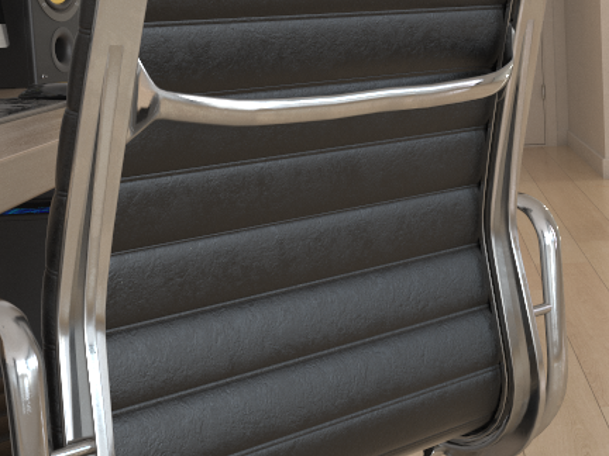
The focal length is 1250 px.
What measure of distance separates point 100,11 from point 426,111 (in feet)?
1.17

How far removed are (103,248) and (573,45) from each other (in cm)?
646

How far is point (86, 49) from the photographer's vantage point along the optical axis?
32.7 inches

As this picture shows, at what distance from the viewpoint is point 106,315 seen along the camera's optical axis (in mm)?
930

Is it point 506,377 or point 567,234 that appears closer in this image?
point 506,377

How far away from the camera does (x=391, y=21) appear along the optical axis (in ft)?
3.33

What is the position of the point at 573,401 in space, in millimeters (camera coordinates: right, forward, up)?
(576, 2687, -372)

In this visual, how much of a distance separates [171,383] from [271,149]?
195mm

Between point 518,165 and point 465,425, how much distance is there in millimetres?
254

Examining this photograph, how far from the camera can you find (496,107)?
1.13 metres

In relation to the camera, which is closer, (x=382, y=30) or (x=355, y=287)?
(x=382, y=30)

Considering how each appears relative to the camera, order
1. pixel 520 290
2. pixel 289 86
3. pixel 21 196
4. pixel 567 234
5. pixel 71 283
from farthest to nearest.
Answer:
pixel 567 234 > pixel 520 290 > pixel 21 196 > pixel 289 86 > pixel 71 283

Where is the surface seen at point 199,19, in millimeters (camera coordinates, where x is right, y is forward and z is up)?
(-75, 892, 150)

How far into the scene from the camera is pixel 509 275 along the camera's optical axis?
1183 mm

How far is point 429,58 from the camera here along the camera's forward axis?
3.47 feet

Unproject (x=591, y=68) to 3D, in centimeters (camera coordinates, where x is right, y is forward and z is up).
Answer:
(147, 632, 82)

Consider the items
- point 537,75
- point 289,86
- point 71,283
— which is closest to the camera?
point 71,283

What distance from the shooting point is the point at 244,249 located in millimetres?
1000

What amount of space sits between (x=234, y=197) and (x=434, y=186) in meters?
0.23

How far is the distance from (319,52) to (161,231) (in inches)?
7.3

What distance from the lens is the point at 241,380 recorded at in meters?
1.01

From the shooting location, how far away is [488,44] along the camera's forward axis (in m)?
1.10
